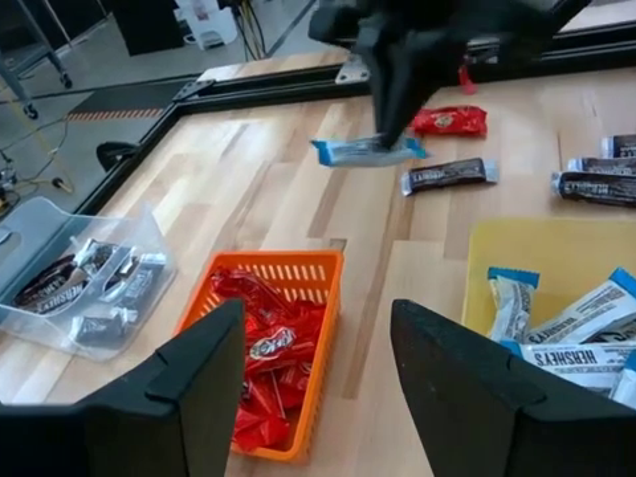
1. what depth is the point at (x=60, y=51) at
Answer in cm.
487.1 cm
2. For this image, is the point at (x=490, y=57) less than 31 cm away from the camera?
no
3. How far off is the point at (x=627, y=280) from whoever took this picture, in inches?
11.5 in
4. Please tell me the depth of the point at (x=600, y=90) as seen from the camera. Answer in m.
0.493 m
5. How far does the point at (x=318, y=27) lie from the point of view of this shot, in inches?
14.6 in
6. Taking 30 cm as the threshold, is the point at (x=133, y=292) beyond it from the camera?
yes
